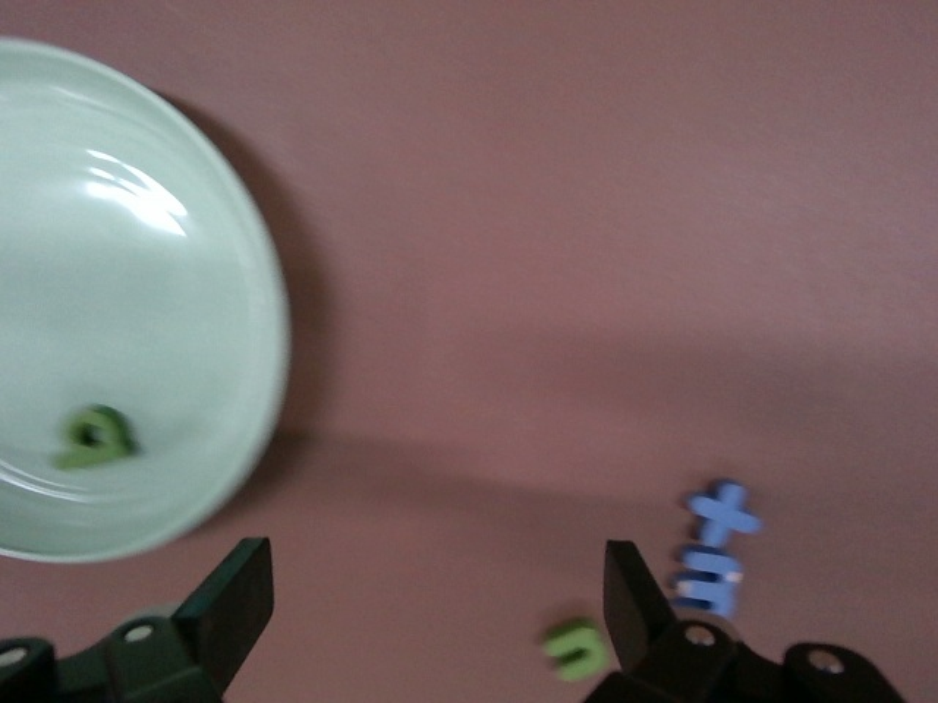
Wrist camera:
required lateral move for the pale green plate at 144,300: left
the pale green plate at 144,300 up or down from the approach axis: up
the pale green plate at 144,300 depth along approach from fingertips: 3.0 in
